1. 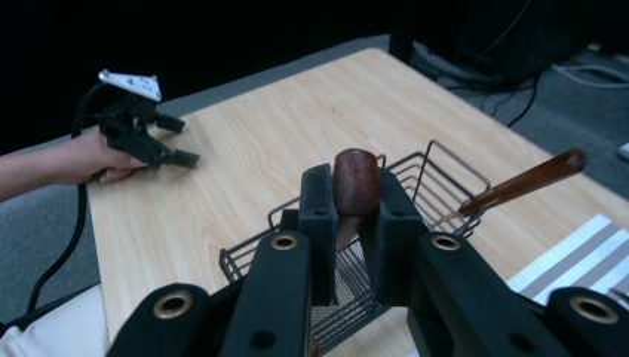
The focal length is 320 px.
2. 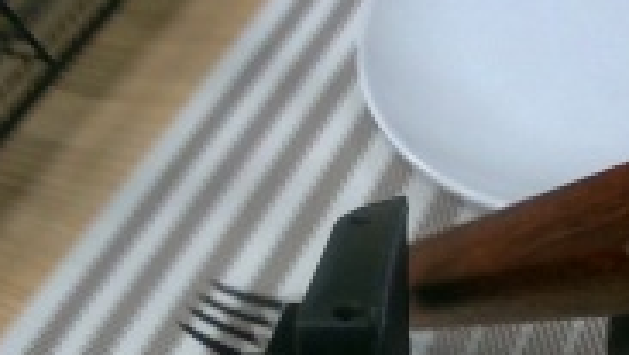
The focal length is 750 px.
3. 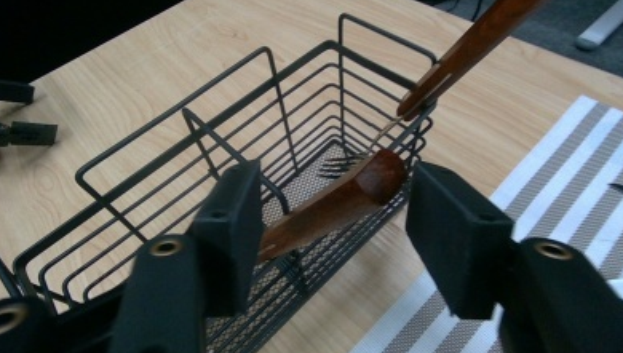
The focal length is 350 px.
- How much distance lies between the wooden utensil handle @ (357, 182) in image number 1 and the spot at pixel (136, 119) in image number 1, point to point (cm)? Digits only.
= 43.2
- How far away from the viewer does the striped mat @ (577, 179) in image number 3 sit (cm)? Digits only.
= 28.8
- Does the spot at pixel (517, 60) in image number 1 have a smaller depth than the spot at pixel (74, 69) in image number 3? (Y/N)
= N
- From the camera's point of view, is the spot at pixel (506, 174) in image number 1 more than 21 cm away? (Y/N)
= Y
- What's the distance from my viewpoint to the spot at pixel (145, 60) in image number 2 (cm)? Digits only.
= 35.8
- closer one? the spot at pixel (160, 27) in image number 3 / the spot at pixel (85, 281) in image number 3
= spot at pixel (85, 281) in image number 3
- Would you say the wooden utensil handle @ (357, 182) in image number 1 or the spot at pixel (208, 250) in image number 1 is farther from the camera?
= spot at pixel (208, 250) in image number 1
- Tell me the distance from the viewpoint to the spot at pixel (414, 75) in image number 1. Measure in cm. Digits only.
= 62.3
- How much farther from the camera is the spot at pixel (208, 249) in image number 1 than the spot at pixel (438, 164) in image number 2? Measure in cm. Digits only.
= 17.0
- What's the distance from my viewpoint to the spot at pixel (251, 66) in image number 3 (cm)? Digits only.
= 41.2
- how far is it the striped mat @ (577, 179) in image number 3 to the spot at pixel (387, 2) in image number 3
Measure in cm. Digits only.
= 31.4
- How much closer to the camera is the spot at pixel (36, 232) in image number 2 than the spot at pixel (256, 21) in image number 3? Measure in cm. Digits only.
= 15.6
